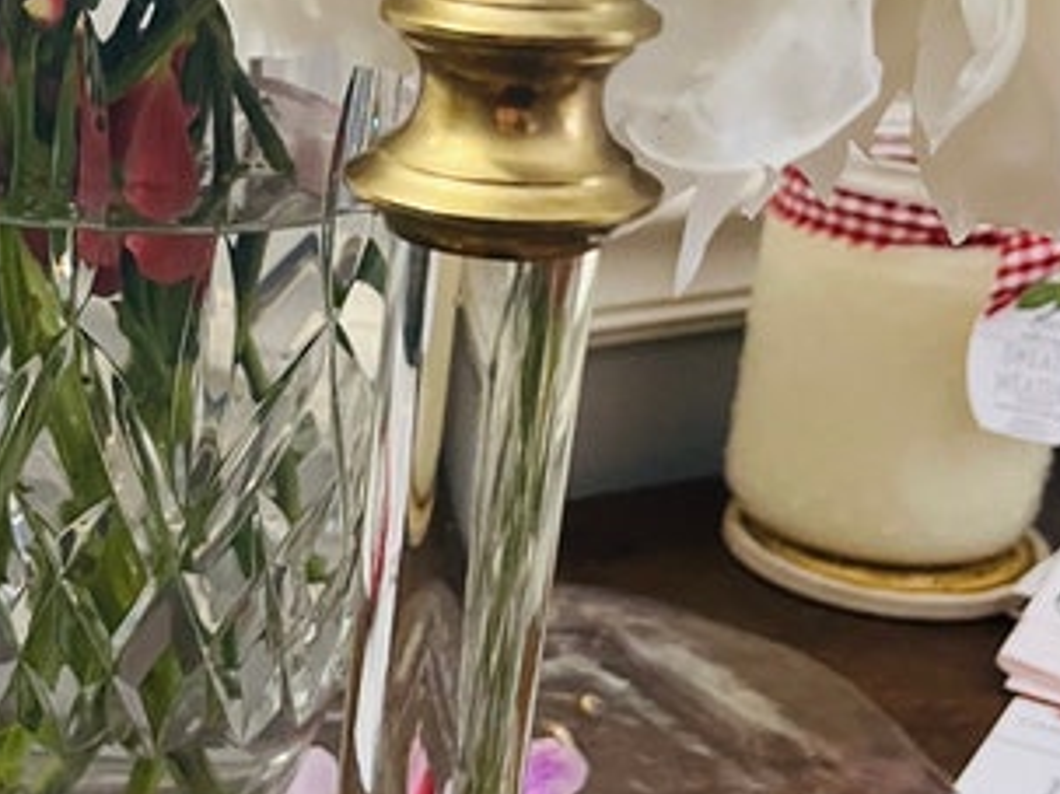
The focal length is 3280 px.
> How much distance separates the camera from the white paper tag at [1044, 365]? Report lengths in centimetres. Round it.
approx. 86 centimetres
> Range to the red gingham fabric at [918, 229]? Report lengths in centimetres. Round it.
approx. 87 centimetres
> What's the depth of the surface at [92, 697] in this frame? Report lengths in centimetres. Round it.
approx. 69 centimetres
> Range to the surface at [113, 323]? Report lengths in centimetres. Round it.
approx. 64 centimetres
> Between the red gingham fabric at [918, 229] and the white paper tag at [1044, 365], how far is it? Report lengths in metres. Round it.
approx. 0.05 metres
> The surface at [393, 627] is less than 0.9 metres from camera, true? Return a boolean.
true
